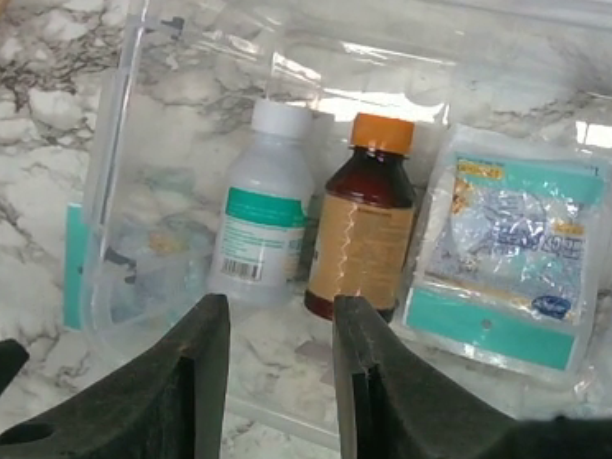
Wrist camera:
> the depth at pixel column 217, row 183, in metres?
0.365 m
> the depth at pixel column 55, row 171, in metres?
0.397 m
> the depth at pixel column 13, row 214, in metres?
0.409 m
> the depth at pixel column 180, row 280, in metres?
0.355 m
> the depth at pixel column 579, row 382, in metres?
0.317 m
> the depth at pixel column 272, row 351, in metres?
0.366 m
